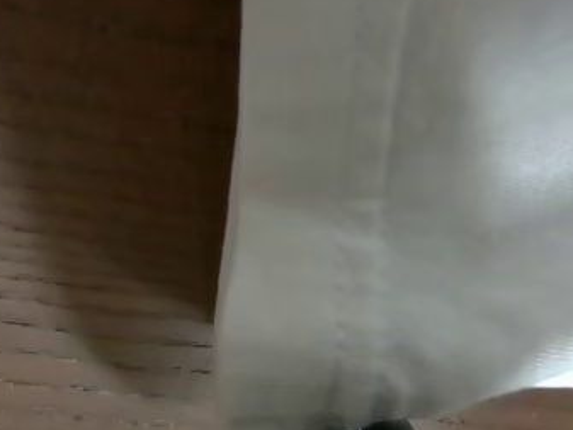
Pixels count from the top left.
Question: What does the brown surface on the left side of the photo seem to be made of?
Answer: Wood

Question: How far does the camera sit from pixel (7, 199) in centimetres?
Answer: ~8.0 cm

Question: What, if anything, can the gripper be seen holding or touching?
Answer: Can't tell; the gripper isn't clearly visible

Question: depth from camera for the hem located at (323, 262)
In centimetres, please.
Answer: ~8.3 cm

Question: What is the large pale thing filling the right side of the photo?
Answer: It is a piece of whitish fabric with a seam running along its edge.

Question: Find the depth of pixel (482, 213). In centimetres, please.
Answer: ~7.9 cm

